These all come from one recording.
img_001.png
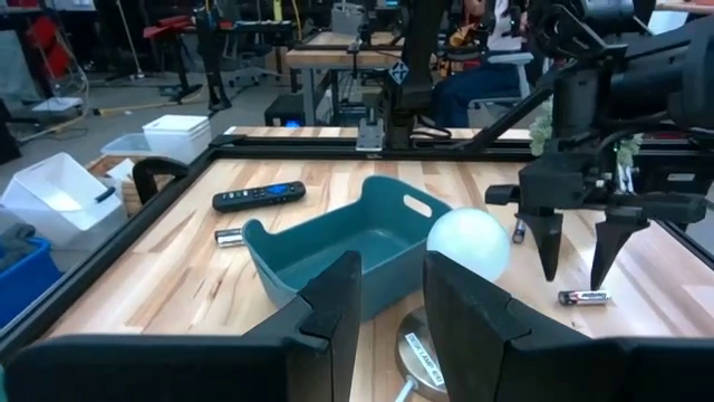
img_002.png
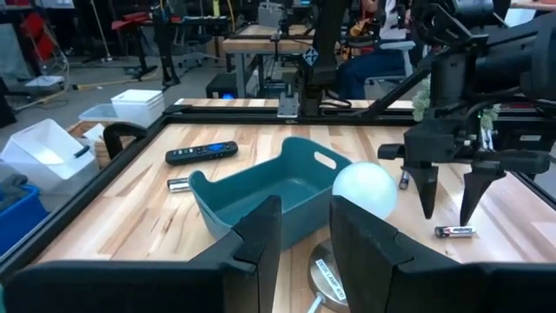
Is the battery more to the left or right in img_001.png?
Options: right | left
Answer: right
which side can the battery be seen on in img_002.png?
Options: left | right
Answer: right
